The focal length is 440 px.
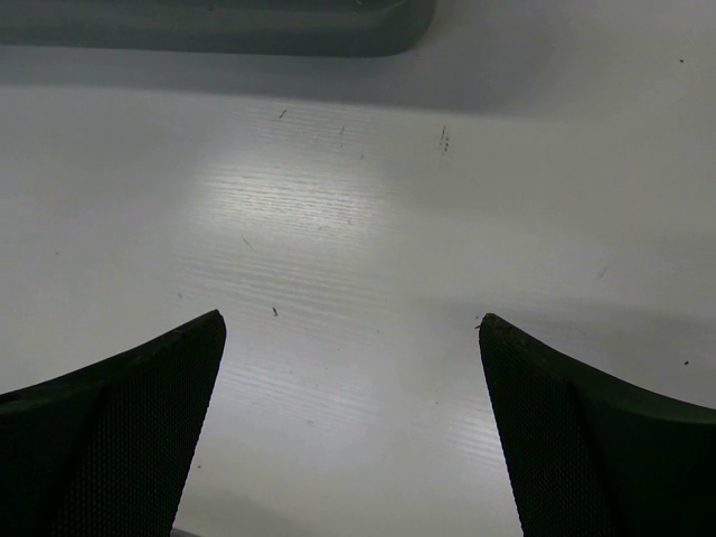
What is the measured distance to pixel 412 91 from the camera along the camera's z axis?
29.4 centimetres

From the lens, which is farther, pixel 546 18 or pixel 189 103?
pixel 189 103

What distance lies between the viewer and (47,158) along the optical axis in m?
0.36

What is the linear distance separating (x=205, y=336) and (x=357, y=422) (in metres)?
0.21

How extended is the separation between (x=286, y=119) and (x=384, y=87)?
0.239ft

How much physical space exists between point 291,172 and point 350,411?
0.586 ft

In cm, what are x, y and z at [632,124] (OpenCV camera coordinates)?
(16.3, -8.7, 26.8)

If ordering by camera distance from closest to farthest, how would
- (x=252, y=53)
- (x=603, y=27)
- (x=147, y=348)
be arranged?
1. (x=147, y=348)
2. (x=603, y=27)
3. (x=252, y=53)

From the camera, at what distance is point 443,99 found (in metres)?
0.29

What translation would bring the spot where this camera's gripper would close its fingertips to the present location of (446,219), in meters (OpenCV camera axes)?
(0.059, -0.050, 0.147)

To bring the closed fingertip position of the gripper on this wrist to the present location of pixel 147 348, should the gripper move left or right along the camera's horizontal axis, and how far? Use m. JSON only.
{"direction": "left", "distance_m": 0.049}

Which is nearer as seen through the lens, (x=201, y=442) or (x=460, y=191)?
(x=460, y=191)

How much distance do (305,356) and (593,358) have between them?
0.646 feet

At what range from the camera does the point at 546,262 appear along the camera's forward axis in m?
0.28

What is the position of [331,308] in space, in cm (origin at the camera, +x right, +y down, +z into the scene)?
(-2.6, 3.1, 31.8)

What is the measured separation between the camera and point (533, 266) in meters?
0.29

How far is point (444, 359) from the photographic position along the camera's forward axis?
0.30m

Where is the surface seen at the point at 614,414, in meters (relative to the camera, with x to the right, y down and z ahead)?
(0.038, 0.023, 0.067)

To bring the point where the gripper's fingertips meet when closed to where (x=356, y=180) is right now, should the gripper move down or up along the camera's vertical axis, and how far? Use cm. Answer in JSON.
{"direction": "up", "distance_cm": 7.8}

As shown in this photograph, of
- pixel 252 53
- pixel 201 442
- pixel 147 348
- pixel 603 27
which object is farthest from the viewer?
pixel 201 442

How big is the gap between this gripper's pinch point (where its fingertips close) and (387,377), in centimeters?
17.6

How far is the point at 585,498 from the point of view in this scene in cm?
7.6

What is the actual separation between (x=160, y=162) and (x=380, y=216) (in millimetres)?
179

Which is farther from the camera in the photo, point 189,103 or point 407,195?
point 189,103

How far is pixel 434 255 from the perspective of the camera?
11.79 inches

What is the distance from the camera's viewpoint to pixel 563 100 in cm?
27.5

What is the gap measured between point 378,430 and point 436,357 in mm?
70
